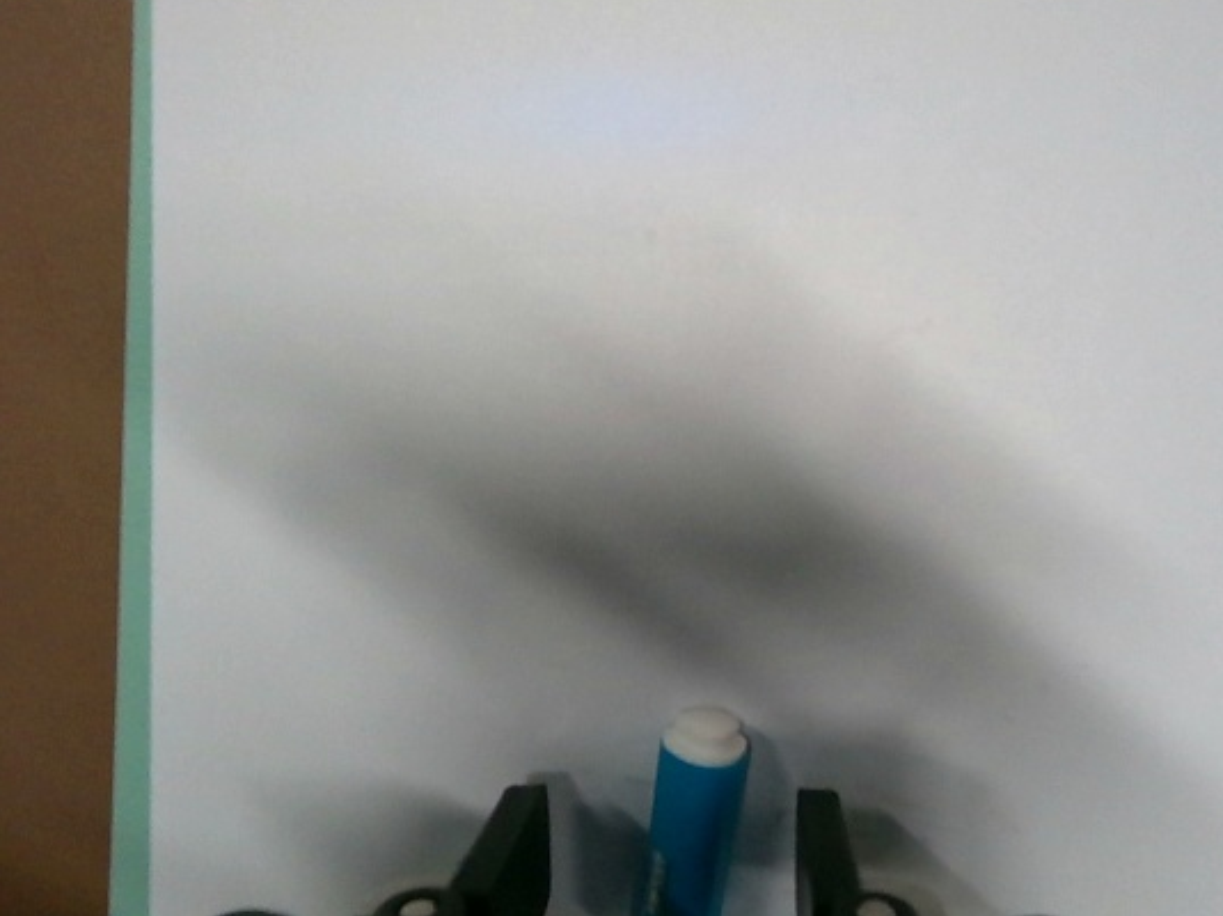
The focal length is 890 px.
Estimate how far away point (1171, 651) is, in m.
0.162
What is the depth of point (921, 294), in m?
0.153
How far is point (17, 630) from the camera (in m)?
0.167
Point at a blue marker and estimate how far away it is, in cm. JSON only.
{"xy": [701, 749], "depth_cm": 15.4}
